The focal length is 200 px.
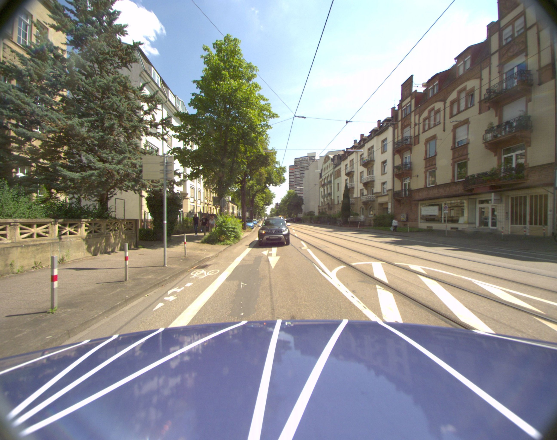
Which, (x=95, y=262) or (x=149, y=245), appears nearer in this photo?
(x=95, y=262)

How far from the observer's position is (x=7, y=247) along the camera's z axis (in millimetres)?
4850

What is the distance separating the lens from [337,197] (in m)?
52.7

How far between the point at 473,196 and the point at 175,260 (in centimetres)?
2503

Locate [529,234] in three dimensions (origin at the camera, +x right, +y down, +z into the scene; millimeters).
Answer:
(18801, 905, 14728)

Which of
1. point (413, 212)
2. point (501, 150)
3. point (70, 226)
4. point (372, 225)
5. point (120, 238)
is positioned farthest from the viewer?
point (372, 225)

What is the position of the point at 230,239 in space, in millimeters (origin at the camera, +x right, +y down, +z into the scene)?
(-3220, 1104, 12774)

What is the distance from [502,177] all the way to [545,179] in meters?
2.16

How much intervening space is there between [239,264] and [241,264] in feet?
0.41

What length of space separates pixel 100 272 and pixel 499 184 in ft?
83.5

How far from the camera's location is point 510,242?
1232cm

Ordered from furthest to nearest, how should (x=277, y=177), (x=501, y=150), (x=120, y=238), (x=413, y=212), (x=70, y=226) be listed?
(x=277, y=177)
(x=413, y=212)
(x=501, y=150)
(x=120, y=238)
(x=70, y=226)

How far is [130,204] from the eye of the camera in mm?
20251

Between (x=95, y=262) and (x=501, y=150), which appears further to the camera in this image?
(x=501, y=150)

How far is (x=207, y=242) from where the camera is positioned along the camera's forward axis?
12208 millimetres

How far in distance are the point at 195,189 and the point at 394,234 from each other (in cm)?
3170

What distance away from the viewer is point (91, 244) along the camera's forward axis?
23.5 ft

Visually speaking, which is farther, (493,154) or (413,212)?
(413,212)

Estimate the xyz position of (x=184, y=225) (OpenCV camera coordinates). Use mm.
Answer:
(-9909, 394, 20485)

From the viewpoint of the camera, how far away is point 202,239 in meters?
14.7

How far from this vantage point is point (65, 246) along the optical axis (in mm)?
6249

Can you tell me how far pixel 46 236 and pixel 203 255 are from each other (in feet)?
16.2

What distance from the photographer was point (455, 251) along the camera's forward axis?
381 inches
